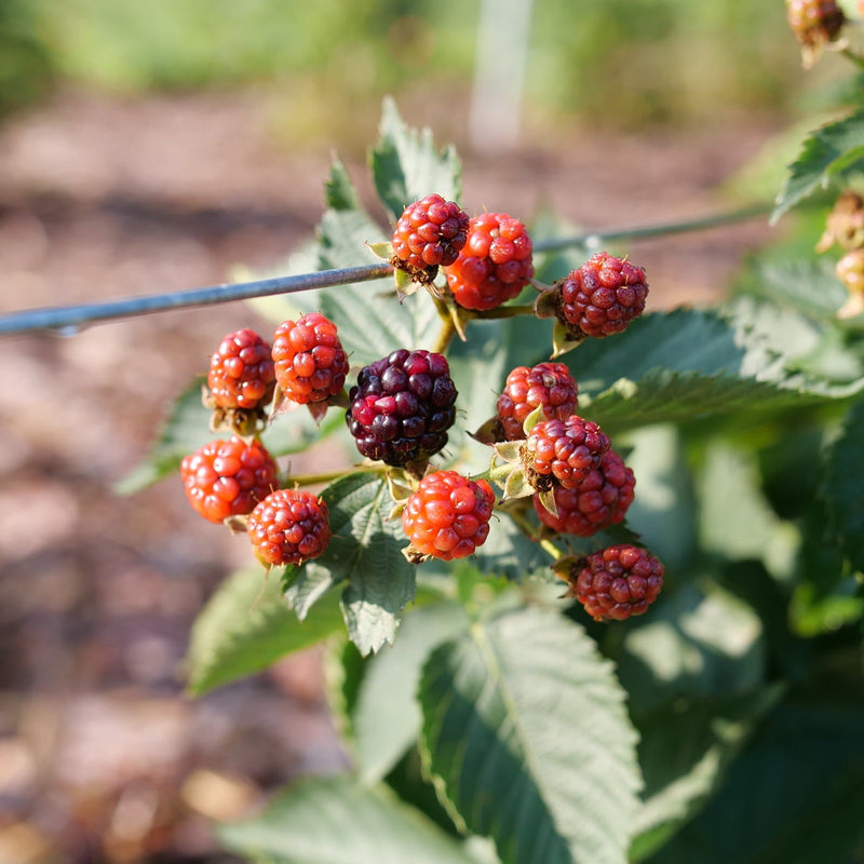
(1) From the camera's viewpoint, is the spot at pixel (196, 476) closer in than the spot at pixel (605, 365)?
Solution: Yes
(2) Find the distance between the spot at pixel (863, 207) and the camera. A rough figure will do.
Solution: 300 mm
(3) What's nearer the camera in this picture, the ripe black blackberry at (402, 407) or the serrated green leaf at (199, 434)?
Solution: The ripe black blackberry
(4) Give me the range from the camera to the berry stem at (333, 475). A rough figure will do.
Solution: 265 mm
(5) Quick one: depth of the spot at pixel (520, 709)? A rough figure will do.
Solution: 303 mm
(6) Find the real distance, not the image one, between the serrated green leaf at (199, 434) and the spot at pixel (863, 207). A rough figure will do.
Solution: 153 mm
